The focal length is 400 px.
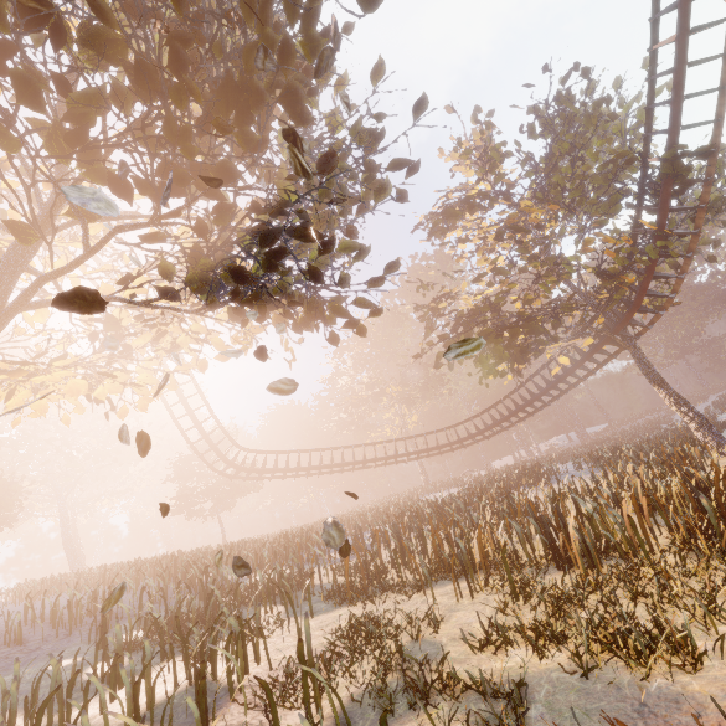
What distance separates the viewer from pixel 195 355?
11.5 m

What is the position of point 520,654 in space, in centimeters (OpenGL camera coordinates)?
(194, -359, -471)

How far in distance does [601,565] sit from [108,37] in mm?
10591

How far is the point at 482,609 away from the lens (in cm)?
681

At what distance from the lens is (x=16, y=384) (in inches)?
324

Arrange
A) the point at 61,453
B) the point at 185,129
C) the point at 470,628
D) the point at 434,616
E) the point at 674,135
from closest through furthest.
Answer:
1. the point at 185,129
2. the point at 470,628
3. the point at 434,616
4. the point at 674,135
5. the point at 61,453

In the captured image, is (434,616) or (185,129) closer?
(185,129)

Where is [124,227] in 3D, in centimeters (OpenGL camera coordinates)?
(-304, 172, -523)

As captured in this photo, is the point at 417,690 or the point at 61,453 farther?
the point at 61,453

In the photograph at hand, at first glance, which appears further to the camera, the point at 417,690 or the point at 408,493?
the point at 408,493

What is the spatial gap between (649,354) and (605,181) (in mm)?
73762

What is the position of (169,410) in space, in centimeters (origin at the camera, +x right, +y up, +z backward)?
(-1216, -302, -2526)

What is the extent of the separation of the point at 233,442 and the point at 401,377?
84.8 ft

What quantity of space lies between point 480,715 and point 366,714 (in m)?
1.50

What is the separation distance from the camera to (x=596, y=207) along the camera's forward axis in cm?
1825

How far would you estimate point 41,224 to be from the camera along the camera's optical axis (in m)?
6.02

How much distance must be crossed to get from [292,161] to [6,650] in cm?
1478

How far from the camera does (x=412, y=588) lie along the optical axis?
8.52 m

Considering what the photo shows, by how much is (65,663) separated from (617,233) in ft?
68.1

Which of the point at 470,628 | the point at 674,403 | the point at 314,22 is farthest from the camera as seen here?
the point at 674,403

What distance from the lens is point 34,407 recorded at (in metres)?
8.81

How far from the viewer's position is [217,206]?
215 inches

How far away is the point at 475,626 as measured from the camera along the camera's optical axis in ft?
20.3
